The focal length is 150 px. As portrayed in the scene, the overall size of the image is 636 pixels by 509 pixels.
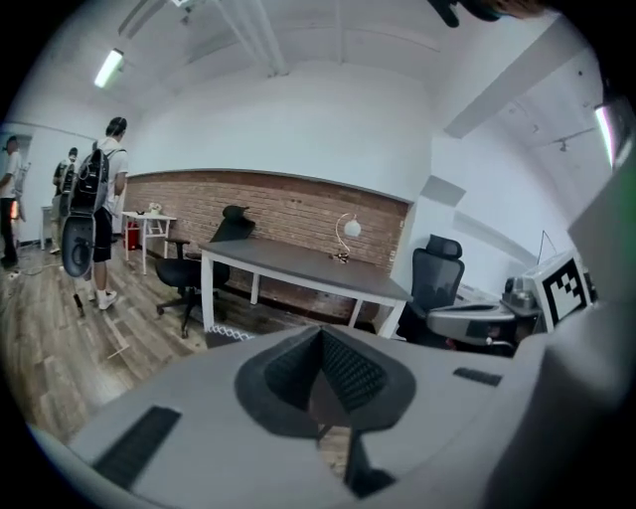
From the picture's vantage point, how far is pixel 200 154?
1.332 metres

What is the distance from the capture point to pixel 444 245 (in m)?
1.026

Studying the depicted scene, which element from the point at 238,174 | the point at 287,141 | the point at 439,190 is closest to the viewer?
the point at 439,190

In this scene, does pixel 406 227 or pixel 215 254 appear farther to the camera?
pixel 406 227

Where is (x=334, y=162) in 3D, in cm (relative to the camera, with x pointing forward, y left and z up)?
(121.1, -14.1, 81.2)

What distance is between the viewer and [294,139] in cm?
121.5

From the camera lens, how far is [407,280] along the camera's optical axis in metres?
1.212

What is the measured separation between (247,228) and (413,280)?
4.918 ft

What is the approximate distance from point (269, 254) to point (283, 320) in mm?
838

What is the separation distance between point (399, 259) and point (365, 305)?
1.939ft

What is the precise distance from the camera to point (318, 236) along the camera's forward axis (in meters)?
1.439

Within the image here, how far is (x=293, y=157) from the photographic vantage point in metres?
1.241

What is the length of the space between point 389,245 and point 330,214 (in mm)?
646

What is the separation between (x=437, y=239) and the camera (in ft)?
3.410

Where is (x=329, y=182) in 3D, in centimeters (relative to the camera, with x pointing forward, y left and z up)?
(130.1, -10.0, 65.7)

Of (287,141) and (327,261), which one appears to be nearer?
(327,261)

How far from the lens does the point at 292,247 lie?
4.342ft
